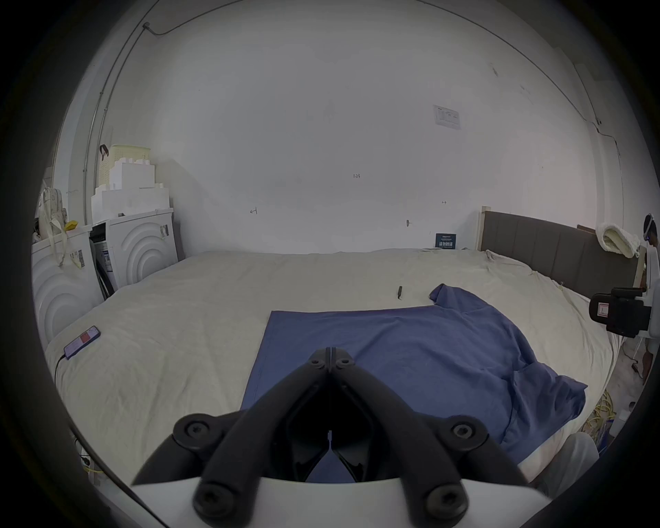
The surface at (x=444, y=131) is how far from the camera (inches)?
From the lens, the surface at (x=444, y=131) is about 38.5 inches away.
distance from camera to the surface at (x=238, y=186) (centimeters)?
Along the camera's viewing axis, the surface at (x=238, y=186) is 109.3 centimeters out.
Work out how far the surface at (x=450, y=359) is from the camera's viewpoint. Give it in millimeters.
Relative to the camera, the surface at (x=450, y=359) sits at a depth of 308 millimeters.
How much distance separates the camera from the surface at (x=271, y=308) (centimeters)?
The distance from the camera to the surface at (x=271, y=308) is 51.7 centimeters.
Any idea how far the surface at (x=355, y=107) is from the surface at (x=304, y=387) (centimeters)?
Between the surface at (x=355, y=107) and the surface at (x=304, y=387), the distance is 136.7 centimeters.
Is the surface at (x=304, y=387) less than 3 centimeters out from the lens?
no
